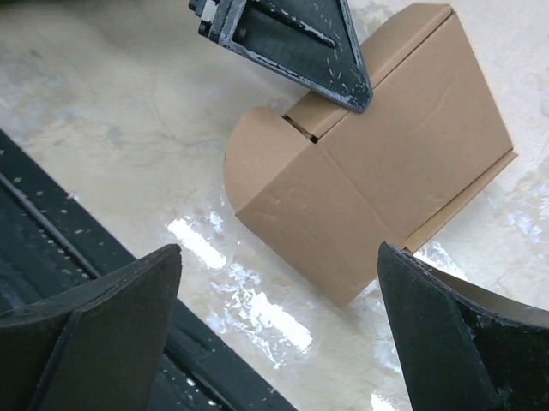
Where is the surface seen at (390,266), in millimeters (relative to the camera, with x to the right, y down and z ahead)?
(43, 22, 132)

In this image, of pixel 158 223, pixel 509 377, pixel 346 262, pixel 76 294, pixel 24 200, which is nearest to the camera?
pixel 509 377

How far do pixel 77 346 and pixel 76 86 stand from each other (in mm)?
345

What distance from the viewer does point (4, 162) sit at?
337 millimetres

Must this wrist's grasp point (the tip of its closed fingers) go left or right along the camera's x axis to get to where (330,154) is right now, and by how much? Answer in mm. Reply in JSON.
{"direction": "right", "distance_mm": 28}

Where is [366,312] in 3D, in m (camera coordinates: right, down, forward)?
(0.068, 0.081, 0.268)

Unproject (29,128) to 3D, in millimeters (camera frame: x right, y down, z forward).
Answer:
(-254, -84, 337)

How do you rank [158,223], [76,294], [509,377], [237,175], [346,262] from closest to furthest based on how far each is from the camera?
[509,377] → [76,294] → [237,175] → [346,262] → [158,223]

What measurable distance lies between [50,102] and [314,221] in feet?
1.027

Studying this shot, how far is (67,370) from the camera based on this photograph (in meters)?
0.070

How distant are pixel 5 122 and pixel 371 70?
368mm

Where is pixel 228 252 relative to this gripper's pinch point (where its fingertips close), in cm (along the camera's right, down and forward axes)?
(-4.4, 1.8, 14.1)

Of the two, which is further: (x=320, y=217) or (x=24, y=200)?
(x=24, y=200)

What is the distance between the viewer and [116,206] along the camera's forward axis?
1.021ft

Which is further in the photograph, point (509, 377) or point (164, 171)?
point (164, 171)

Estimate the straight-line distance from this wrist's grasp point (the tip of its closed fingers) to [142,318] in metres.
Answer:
0.062

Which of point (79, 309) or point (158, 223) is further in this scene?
point (158, 223)

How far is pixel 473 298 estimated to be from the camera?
85mm

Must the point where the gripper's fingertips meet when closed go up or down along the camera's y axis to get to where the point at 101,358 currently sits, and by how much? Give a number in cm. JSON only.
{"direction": "down", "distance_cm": 1.9}

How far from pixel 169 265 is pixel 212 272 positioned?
0.161 meters

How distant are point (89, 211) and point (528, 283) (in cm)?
37.8

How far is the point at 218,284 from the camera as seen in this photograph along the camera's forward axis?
28.8cm

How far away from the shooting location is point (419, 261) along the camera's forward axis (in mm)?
119

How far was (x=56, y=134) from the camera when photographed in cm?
33.1

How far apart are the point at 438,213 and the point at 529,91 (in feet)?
0.498

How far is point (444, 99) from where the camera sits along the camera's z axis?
19.2 centimetres

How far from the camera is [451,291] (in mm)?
90
